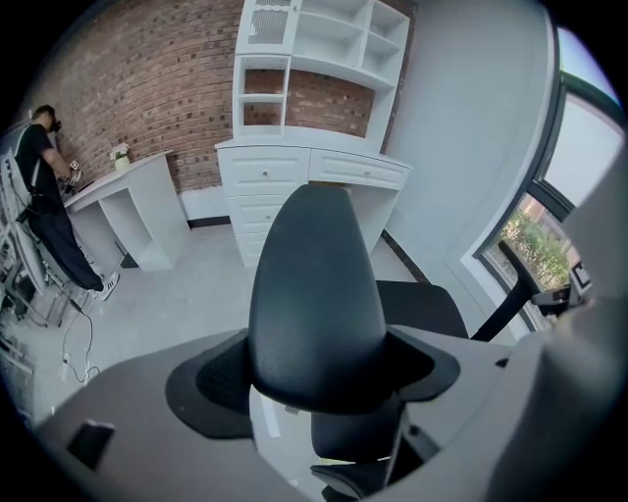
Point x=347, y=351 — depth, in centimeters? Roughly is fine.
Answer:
I'd estimate 7 cm.
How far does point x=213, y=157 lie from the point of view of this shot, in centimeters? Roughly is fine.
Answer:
Point x=213, y=157 sits about 89 cm away.
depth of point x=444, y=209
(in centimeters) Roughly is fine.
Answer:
I'd say 78 cm.
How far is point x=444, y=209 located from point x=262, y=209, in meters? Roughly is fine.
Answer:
Just about 1.14 m.
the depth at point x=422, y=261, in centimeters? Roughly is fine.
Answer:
Approximately 101 cm.
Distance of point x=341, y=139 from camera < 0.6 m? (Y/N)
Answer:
N
